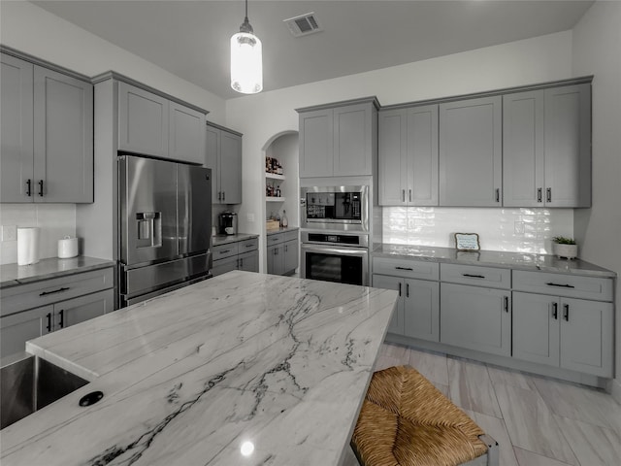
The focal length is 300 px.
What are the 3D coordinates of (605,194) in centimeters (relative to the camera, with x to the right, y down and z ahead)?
(222, -29, 224)

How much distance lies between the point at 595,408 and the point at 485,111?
2491 millimetres

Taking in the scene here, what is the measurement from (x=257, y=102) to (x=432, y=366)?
389cm

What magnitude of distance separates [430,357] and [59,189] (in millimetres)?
3447

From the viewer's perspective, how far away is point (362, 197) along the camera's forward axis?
3.06 meters

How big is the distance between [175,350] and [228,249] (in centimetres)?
278

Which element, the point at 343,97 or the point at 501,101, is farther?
the point at 343,97

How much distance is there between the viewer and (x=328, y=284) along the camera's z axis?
1729mm

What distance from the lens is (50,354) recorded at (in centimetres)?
92

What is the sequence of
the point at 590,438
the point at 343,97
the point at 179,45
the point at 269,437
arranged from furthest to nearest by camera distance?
the point at 343,97 → the point at 179,45 → the point at 590,438 → the point at 269,437

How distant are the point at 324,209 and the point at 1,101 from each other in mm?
2655

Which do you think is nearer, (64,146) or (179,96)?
(64,146)

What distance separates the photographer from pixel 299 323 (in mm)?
1161

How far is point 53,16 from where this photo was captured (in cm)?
255

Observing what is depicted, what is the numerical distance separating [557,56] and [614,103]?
103 cm

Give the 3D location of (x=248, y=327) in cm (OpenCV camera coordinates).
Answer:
(-23, 36, 113)

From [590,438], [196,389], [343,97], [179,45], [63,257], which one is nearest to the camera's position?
[196,389]

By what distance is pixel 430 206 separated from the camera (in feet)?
10.2

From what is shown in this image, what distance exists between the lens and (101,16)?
101 inches

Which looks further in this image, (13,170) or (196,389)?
(13,170)

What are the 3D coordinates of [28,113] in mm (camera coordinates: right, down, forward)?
(-2055, -874, 2174)

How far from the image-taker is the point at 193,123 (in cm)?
322

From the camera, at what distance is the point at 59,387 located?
930 mm
